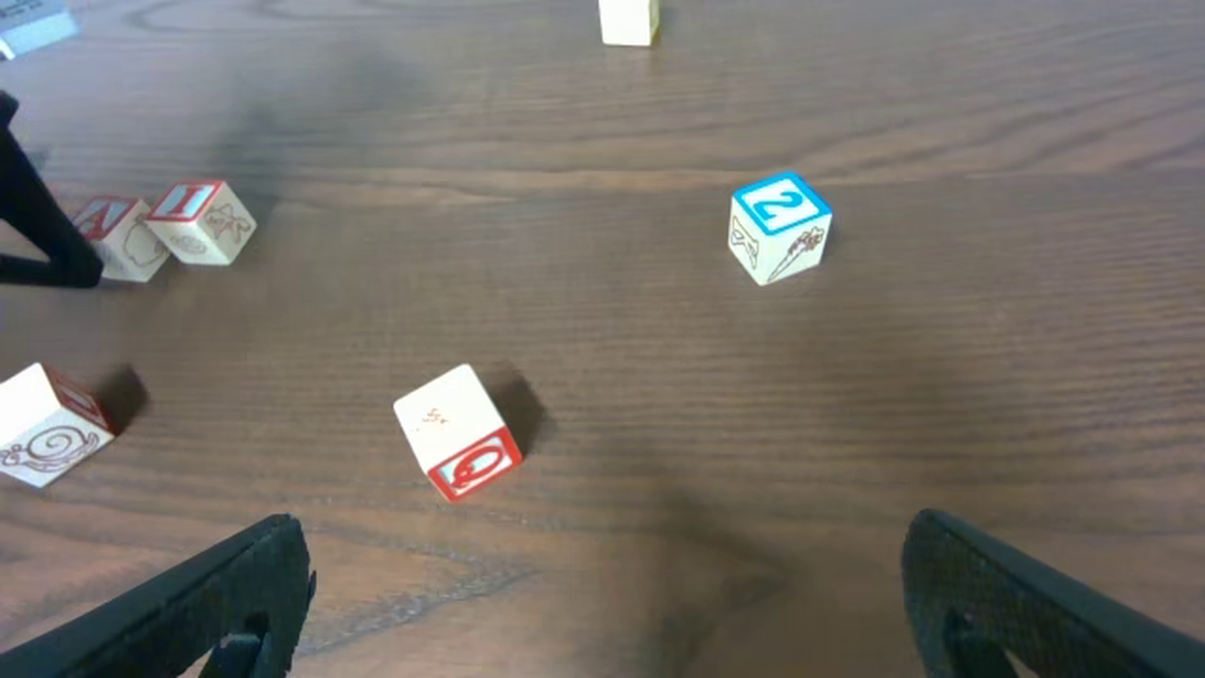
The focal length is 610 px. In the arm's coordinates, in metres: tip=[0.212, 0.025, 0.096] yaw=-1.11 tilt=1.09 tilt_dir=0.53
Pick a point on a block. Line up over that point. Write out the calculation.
Block: pixel (454, 426)
Where the gripper would land: (644, 675)
Error right in the image ≈ -0.059 m
Error up in the image ≈ 0.070 m
Image right, in the arm's axes = (cos(yaw), sin(yaw)) = (cos(-1.11), sin(-1.11)) = (0.445, -0.896)
Image up, in the arm's axes = (-sin(yaw), cos(yaw)) = (0.896, 0.445)
Move = error right · image right + error up · image up = -0.059 · (0.445, -0.896) + 0.070 · (0.896, 0.445) = (0.036, 0.084) m
Goal = tip + move = (0.212, 0.025) + (0.036, 0.084) = (0.248, 0.109) m
Length of the move = √(0.036² + 0.084²) = 0.091 m
Lined up before moving (within 0.02 m)? 0.091 ≥ 0.02, so no
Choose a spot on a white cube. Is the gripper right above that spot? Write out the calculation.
White cube: pixel (780, 219)
Where the gripper would land: (644, 675)
Error right in the image ≈ 0.062 m
Error up in the image ≈ 0.151 m
Image right, in the arm's axes = (cos(yaw), sin(yaw)) = (cos(-1.11), sin(-1.11)) = (0.445, -0.896)
Image up, in the arm's axes = (-sin(yaw), cos(yaw)) = (0.896, 0.445)
Move = error right · image right + error up · image up = 0.062 · (0.445, -0.896) + 0.151 · (0.896, 0.445) = (0.163, 0.012) m
Goal = tip + move = (0.212, 0.025) + (0.163, 0.012) = (0.375, 0.037) m
Length of the move = √(0.163² + 0.012²) = 0.163 m
Lined up (within 0.02 m)? 0.163 ≥ 0.02, so no
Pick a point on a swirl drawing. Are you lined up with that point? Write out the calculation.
Swirl drawing: pixel (61, 445)
Where the gripper would land: (644, 675)
Error right in the image ≈ -0.220 m
Error up in the image ≈ 0.076 m
Image right, in the arm's axes = (cos(yaw), sin(yaw)) = (cos(-1.11), sin(-1.11)) = (0.445, -0.896)
Image up, in the arm's axes = (-sin(yaw), cos(yaw)) = (0.896, 0.445)
Move = error right · image right + error up · image up = -0.220 · (0.445, -0.896) + 0.076 · (0.896, 0.445) = (-0.030, 0.231) m
Goal = tip + move = (0.212, 0.025) + (-0.030, 0.231) = (0.182, 0.256) m
Length of the move = √((-0.030)² + 0.231²) = 0.233 m
Lined up (within 0.02 m)? 0.233 ≥ 0.02, so no
